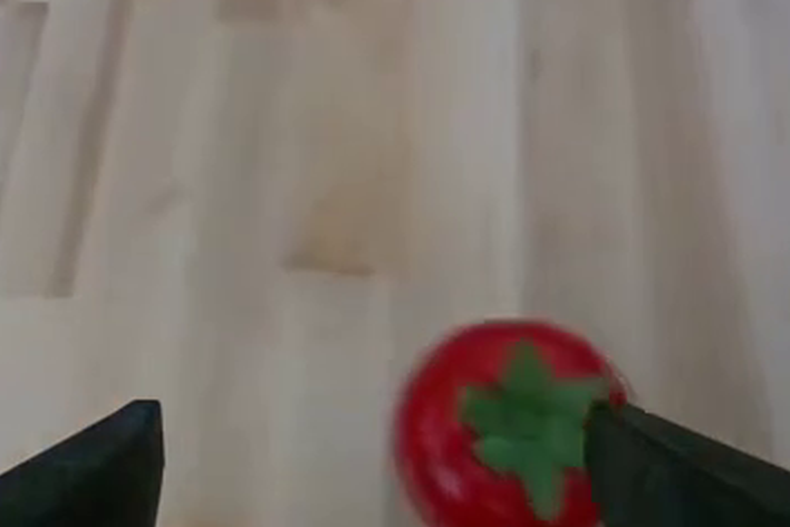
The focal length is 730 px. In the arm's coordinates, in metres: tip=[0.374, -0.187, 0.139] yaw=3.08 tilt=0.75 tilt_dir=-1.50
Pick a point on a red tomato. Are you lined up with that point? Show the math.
Red tomato: at (471, 501)
Where the gripper would land if it went straight down: (398, 524)
Error right in the image ≈ 0.020 m
Error up in the image ≈ -0.001 m
Image right, in the arm's axes = (cos(yaw), sin(yaw)) = (cos(3.08), sin(3.08)) = (-0.998, 0.062)
Image up, in the arm's axes = (-sin(yaw), cos(yaw)) = (-0.062, -0.998)
Move = error right × image right + error up × image up = 0.020 × (-0.998, 0.062) + (-0.001) × (-0.062, -0.998) = (-0.020, 0.002) m
Goal = tip + move = (0.374, -0.187) + (-0.020, 0.002) = (0.354, -0.185) m
Distance to move = √((-0.020)² + 0.002²) = 0.02010 m
Lined up (within 0.02 m)? 0.02010 ≥ 0.02, so no
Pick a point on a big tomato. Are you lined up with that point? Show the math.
Big tomato: at (507, 387)
Where the gripper would land if it went straight down: (398, 524)
Error right in the image ≈ 0.031 m
Error up in the image ≈ 0.028 m
Image right, in the arm's axes = (cos(yaw), sin(yaw)) = (cos(3.08), sin(3.08)) = (-0.998, 0.062)
Image up, in the arm's axes = (-sin(yaw), cos(yaw)) = (-0.062, -0.998)
Move = error right × image right + error up × image up = 0.031 × (-0.998, 0.062) + 0.028 × (-0.062, -0.998) = (-0.033, -0.026) m
Goal = tip + move = (0.374, -0.187) + (-0.033, -0.026) = (0.341, -0.213) m
Distance to move = √((-0.033)² + (-0.026)²) = 0.042 m
Lined up (within 0.02 m)? 0.042 ≥ 0.02, so no
